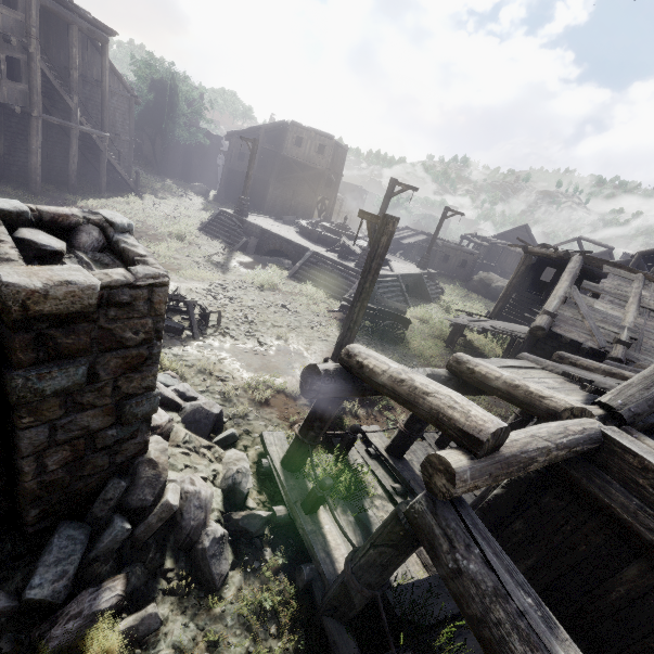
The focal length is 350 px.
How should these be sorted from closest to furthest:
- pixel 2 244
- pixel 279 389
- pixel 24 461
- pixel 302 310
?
pixel 2 244 → pixel 24 461 → pixel 279 389 → pixel 302 310

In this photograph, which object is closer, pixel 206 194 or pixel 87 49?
pixel 87 49

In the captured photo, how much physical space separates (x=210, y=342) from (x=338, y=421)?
4.32 metres

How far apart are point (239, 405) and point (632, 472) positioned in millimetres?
6661

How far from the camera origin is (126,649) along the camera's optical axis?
3.44m

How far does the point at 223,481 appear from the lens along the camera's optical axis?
546cm

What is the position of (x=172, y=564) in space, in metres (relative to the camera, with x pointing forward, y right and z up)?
(4.21, -1.90, -2.92)

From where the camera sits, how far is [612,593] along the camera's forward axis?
3.76 metres

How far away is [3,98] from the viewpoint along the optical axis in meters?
16.2

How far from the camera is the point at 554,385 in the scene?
236 inches

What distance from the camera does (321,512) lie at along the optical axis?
5.40m

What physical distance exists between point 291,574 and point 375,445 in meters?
3.24

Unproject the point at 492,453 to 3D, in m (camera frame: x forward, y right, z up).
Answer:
(3.30, 1.57, -1.20)

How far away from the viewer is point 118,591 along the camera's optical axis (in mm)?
3675

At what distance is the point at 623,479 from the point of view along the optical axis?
3.81 meters

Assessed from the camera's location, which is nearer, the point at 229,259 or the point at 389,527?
the point at 389,527

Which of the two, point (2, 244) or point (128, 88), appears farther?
point (128, 88)

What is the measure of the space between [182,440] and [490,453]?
4699 millimetres

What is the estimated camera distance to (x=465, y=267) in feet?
128

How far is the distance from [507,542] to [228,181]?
42.9 meters

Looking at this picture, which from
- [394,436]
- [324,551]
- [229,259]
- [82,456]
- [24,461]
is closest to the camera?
[24,461]

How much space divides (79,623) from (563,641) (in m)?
4.17

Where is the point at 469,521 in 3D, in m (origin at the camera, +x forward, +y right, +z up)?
(3.08, 1.26, -1.72)
